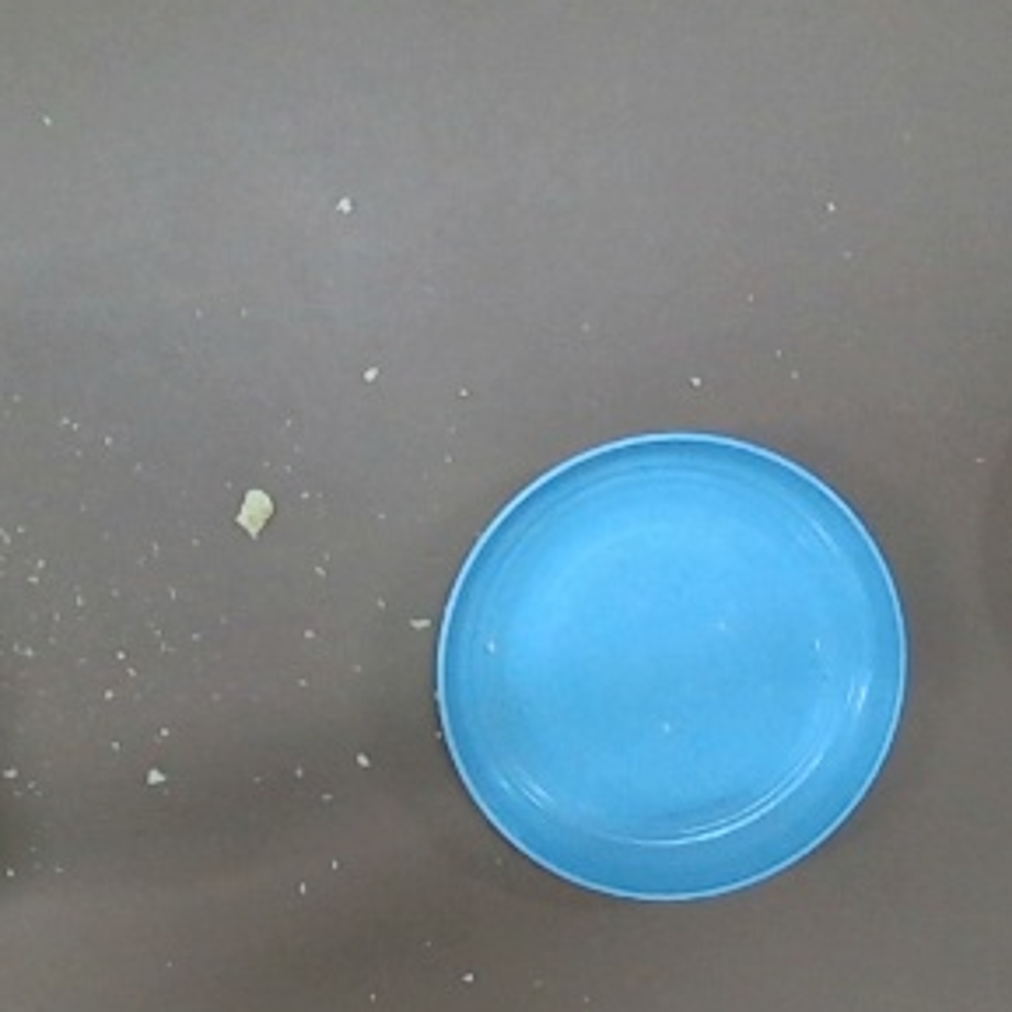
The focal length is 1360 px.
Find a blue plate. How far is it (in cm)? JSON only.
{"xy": [670, 677], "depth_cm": 59.1}
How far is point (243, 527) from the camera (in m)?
0.577
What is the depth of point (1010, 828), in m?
0.614
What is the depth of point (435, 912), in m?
0.603
